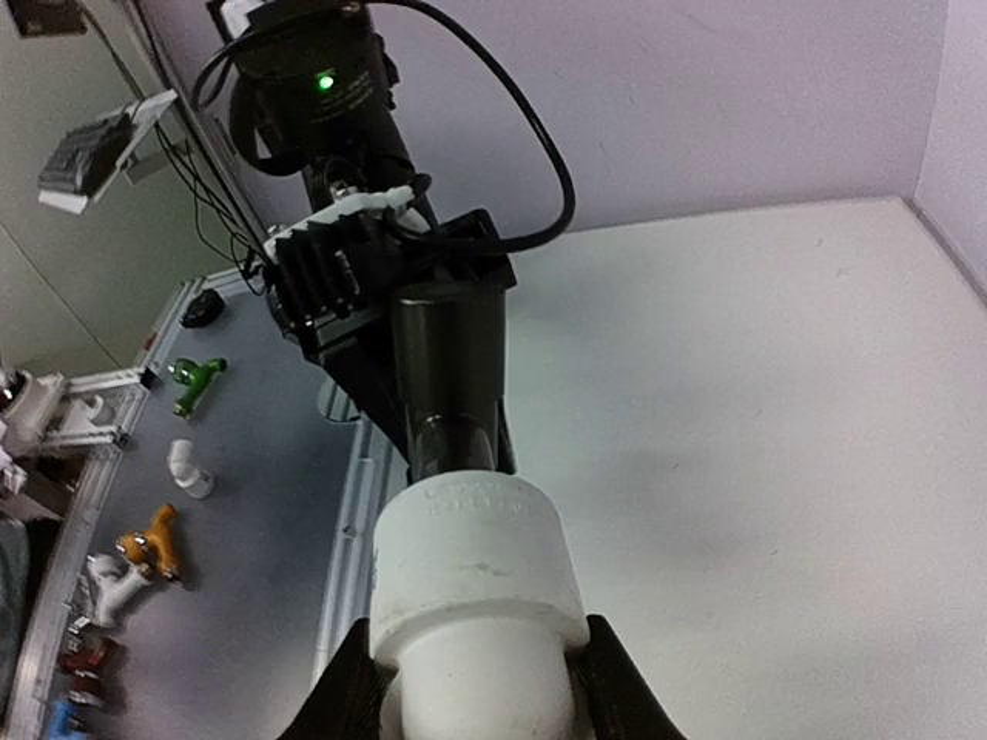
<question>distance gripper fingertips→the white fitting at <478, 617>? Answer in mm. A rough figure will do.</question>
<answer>26</answer>
